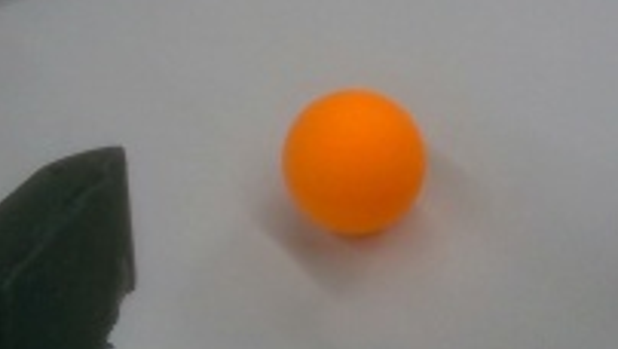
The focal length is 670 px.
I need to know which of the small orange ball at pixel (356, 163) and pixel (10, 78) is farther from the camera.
Pixel (10, 78) is farther.
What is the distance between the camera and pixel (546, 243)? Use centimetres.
Somewhere near 19.7 centimetres.
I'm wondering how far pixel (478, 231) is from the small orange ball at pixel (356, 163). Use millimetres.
The distance is about 50 millimetres.
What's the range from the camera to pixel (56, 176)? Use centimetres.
About 8.4 centimetres from the camera.
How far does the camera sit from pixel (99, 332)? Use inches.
About 3.2 inches.
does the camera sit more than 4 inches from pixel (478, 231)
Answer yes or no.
yes
